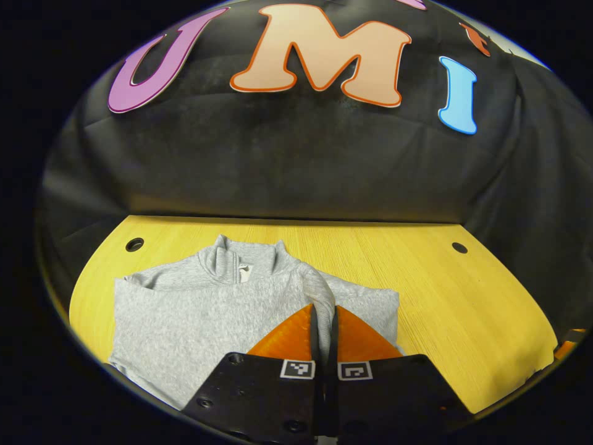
- Compare the depth of the spot at (349, 201) and the spot at (222, 298). Which is farther?
- The spot at (349, 201).
- Work out how far the spot at (222, 298) is from the spot at (349, 201). I need it in centimetres.
- 32.7 centimeters.
- Please tell me whether the spot at (197, 313) or the spot at (235, 292) is farther from the camera.
- The spot at (235, 292).
- Is it the spot at (412, 300) or the spot at (272, 185) that's farther from the camera?
- The spot at (272, 185).
- How far from the camera would you say the spot at (357, 210) is? I need it in centimetres.
- 43.3 centimeters.
